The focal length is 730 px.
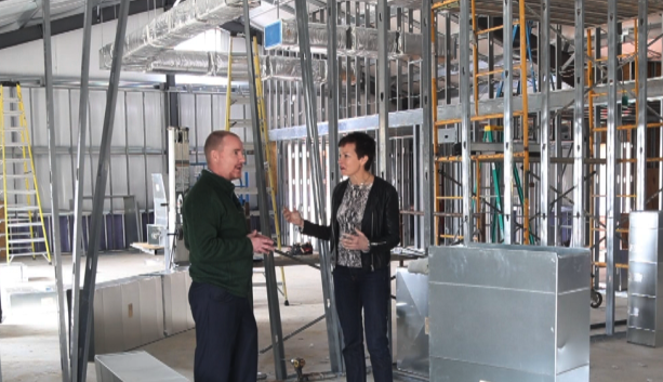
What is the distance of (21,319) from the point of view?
8.19 metres

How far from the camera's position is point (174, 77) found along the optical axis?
1747 cm

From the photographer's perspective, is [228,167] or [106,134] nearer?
[228,167]

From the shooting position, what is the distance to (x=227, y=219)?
11.7ft

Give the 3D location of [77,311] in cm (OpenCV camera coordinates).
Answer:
(-162, 76, 464)

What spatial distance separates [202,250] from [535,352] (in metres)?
1.63

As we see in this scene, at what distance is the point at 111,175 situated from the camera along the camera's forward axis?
55.9ft

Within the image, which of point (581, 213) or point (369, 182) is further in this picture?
point (581, 213)

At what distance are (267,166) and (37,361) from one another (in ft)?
9.17

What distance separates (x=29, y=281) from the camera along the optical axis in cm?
1141

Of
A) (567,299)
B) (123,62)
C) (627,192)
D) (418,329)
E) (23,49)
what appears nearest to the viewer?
(567,299)

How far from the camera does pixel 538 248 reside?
294cm

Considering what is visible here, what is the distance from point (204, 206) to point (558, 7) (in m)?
5.65

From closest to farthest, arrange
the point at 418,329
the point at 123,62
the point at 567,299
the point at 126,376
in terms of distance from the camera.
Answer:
the point at 567,299
the point at 126,376
the point at 418,329
the point at 123,62

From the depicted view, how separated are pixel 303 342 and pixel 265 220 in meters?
2.06

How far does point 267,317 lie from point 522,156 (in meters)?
3.48

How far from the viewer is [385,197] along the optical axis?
13.6ft

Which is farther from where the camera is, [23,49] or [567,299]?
[23,49]

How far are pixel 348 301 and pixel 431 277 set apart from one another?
4.00 feet

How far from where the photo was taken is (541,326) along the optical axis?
2.58 m

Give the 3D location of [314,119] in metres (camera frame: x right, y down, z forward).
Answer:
(-0.13, -0.53, 5.44)

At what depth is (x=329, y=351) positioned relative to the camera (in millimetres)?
5939

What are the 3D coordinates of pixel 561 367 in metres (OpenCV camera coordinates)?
(0.81, 0.62, 2.56)
